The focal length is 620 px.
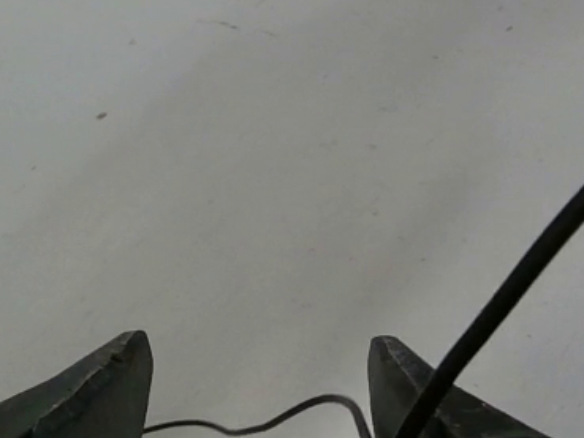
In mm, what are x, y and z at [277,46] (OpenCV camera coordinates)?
(-10, -115, 429)

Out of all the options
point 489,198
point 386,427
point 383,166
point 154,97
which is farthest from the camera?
point 154,97

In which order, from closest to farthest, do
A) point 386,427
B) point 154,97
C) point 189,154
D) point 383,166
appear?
1. point 386,427
2. point 383,166
3. point 189,154
4. point 154,97

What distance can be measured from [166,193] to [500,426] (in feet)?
0.977

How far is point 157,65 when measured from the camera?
437mm

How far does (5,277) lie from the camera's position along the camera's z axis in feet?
1.129

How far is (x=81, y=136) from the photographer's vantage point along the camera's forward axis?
0.405 meters

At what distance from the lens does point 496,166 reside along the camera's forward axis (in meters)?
0.341

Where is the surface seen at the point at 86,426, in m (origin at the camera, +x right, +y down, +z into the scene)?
(-0.035, 0.035, 0.101)

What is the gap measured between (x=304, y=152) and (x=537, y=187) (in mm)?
129

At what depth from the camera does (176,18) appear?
46.7 centimetres

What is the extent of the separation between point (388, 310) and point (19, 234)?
8.64 inches

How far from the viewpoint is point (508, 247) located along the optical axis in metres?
0.310

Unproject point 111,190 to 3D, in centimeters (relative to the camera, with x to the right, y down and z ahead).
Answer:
(-10.8, -1.7, 37.2)

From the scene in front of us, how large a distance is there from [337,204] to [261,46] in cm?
14.9

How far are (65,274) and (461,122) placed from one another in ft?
0.785

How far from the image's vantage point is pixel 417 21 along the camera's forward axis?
0.424m

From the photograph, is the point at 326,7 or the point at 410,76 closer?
the point at 410,76

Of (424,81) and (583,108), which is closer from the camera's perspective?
(583,108)

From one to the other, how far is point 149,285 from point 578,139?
24.4 cm

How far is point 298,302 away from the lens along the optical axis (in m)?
0.307

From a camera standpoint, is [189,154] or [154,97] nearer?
[189,154]

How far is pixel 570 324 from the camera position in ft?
0.919
